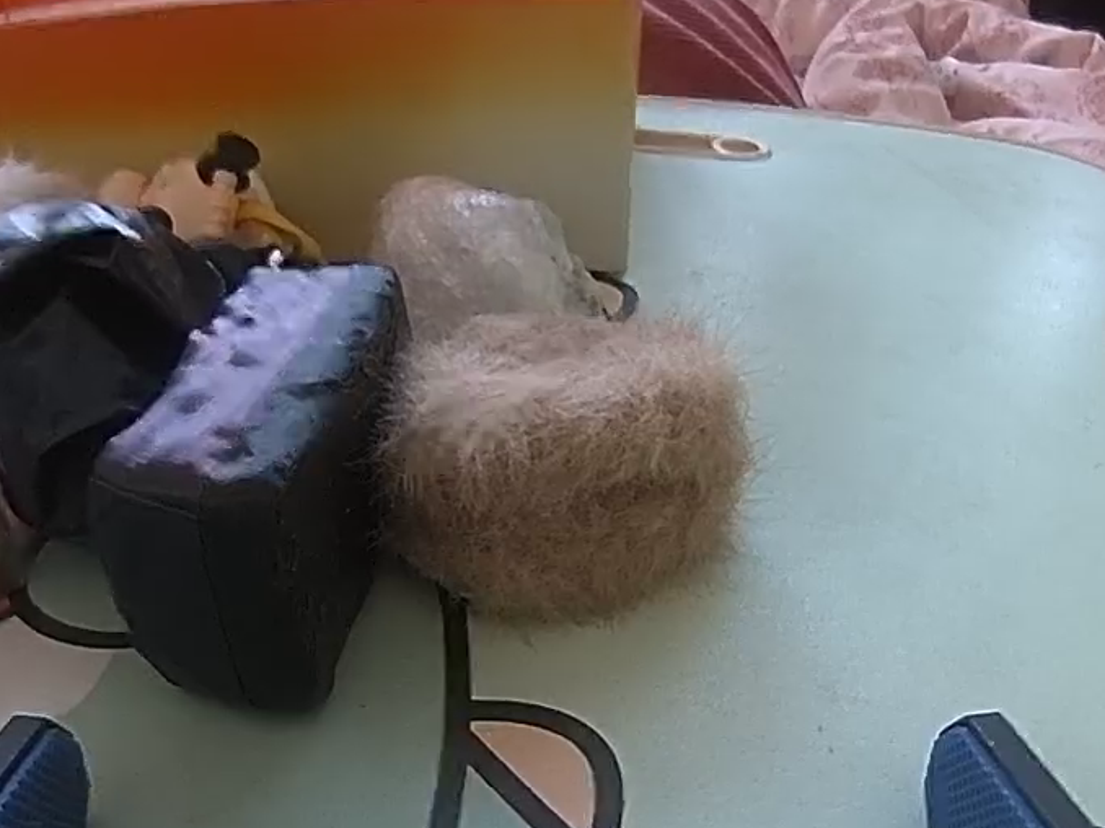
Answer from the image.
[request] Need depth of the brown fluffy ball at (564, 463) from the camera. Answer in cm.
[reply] 13.4 centimetres
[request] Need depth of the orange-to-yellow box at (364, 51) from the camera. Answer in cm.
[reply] 20.2 centimetres
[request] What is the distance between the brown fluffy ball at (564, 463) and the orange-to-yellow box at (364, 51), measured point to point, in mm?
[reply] 116 millimetres
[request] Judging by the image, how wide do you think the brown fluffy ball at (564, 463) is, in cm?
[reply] 5.3 centimetres
